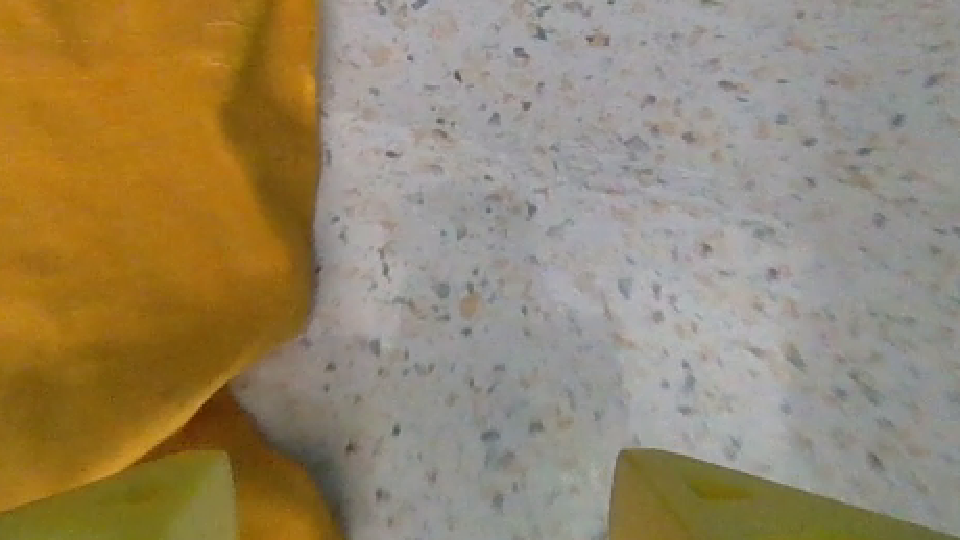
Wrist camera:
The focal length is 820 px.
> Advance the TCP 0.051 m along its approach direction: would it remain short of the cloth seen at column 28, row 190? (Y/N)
Y
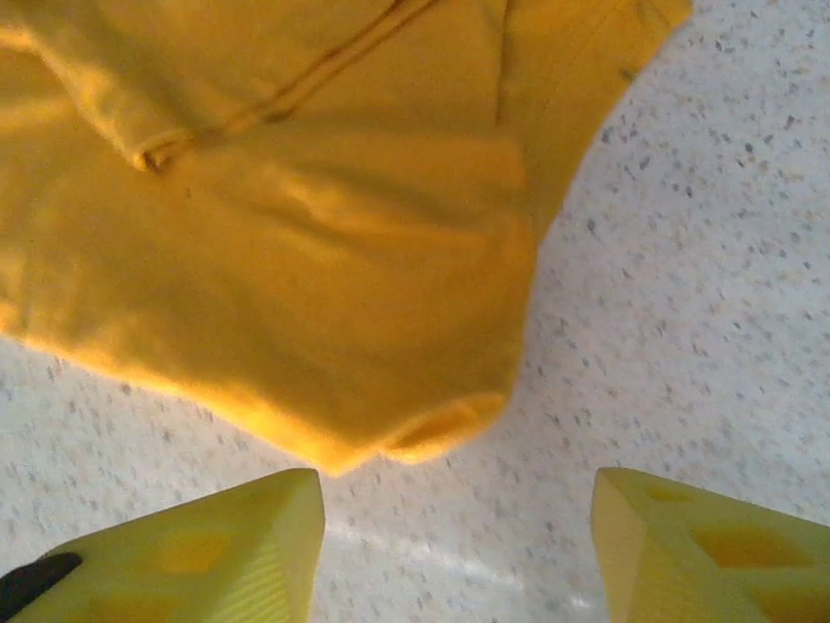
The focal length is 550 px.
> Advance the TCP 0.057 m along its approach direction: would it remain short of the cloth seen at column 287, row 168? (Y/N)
Y
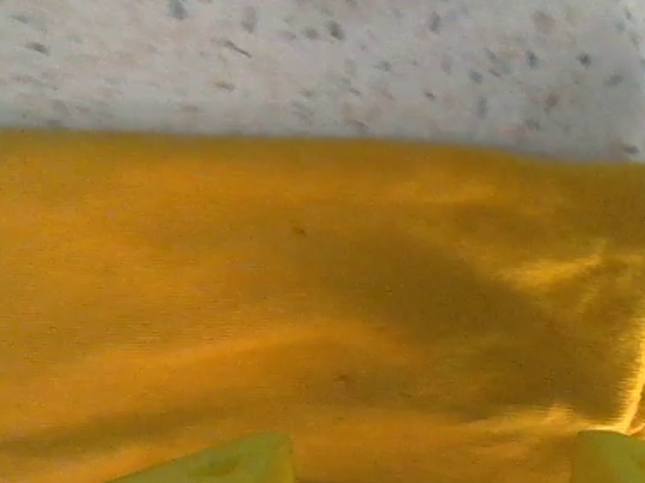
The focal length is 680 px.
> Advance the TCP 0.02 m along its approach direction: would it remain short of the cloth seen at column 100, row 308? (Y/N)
Y
